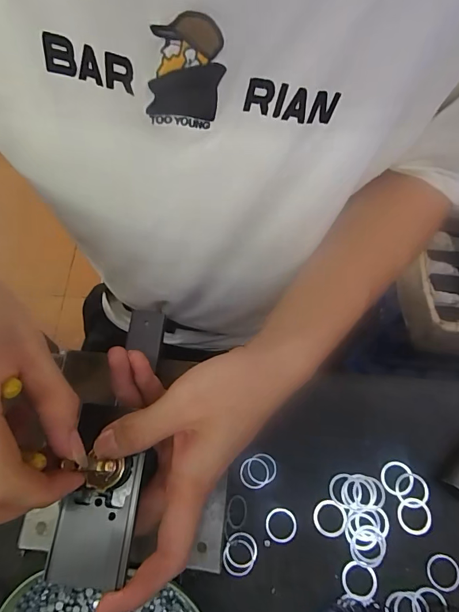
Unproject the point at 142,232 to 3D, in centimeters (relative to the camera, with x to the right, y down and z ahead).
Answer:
(-6.9, -5.8, 31.2)

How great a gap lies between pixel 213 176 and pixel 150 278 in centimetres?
12.7

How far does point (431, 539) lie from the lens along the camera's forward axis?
29.6 centimetres

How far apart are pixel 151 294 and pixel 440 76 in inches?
10.79

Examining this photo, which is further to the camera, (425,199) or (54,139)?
(425,199)

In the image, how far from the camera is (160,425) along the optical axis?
225mm

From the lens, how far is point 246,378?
23.7 centimetres

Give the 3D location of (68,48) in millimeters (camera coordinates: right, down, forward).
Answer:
(-83, -132, 207)

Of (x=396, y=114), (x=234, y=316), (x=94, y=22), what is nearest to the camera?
(x=94, y=22)

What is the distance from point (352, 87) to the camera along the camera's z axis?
0.730ft

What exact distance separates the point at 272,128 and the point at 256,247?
0.100 metres

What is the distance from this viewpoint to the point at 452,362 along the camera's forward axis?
0.809 m

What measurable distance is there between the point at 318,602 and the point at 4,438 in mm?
252

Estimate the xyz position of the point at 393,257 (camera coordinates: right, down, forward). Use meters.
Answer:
(0.132, -0.039, 0.323)

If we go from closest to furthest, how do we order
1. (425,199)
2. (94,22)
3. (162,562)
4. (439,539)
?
(94,22) → (162,562) → (439,539) → (425,199)

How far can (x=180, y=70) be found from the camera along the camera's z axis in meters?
0.211

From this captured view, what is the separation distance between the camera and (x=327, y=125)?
24.0 cm

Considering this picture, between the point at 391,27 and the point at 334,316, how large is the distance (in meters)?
0.169

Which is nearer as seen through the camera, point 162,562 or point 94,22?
point 94,22

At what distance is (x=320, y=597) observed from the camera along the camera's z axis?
0.919 ft

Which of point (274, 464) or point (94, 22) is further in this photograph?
point (274, 464)

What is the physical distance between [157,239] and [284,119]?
0.134m

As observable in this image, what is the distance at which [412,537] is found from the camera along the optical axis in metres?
0.297
